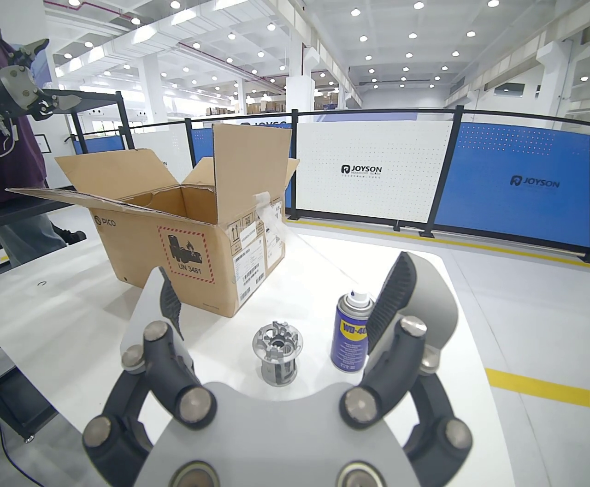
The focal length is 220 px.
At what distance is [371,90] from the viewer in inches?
232.28

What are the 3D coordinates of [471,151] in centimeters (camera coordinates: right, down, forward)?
(161.9, -82.9, 179.8)

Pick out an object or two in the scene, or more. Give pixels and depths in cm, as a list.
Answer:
- box (193, 248): 32.3 cm

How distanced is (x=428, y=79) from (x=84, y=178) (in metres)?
7.847

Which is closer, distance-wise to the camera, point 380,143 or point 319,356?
point 319,356

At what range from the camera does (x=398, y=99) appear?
18.981 ft

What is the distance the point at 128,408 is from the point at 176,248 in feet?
0.964

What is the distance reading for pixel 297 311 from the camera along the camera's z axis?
1.213 feet

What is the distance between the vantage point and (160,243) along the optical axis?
1.127 ft

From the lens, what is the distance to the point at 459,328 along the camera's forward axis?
32.8cm

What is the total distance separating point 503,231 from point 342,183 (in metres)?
1.584

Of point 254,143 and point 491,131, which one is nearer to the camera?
point 254,143

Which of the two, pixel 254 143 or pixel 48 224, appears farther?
pixel 48 224

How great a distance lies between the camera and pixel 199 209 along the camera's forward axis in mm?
582

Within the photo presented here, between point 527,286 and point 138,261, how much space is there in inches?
86.08

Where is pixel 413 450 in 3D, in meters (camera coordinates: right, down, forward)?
(0.038, 0.059, 0.062)

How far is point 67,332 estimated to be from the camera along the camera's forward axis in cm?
33.8

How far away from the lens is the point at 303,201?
8.788 feet
